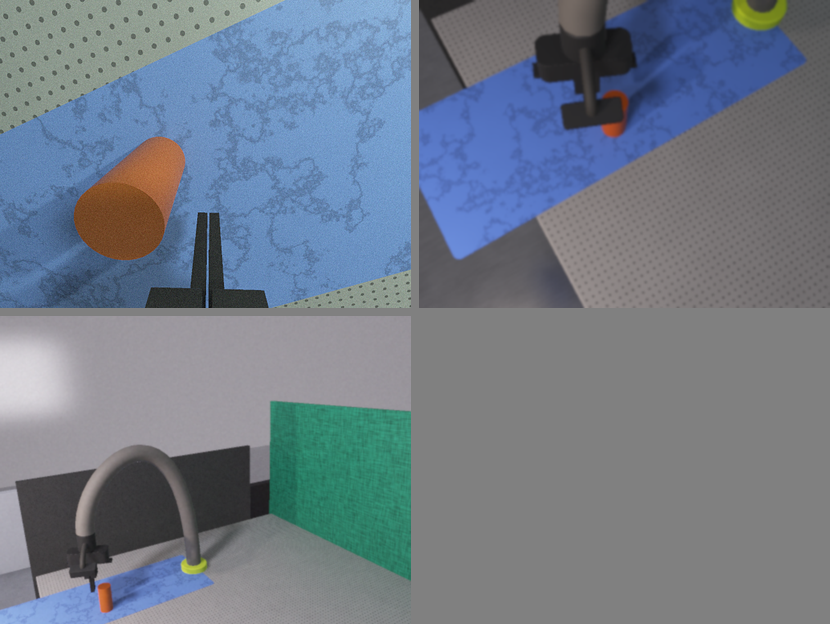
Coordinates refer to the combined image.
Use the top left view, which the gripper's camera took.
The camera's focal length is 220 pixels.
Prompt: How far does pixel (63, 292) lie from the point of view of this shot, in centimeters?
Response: Pixel (63, 292) lies at roughly 20.2 centimetres from the camera.

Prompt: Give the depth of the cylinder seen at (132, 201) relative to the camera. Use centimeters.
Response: The picture puts the cylinder seen at (132, 201) at a depth of 8.4 centimetres.

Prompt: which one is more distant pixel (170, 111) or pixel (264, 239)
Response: Measured from the camera, the farther of pixel (170, 111) and pixel (264, 239) is pixel (264, 239).

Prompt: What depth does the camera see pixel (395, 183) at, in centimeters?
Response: The depth of pixel (395, 183) is 16.2 centimetres.

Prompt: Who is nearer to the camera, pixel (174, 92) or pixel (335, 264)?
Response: Of pixel (174, 92) and pixel (335, 264), the lower depth value goes to pixel (174, 92).

